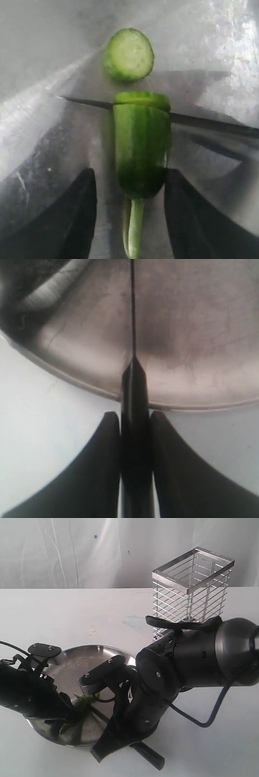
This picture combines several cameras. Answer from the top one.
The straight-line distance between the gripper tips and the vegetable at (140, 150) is 2.2 centimetres.
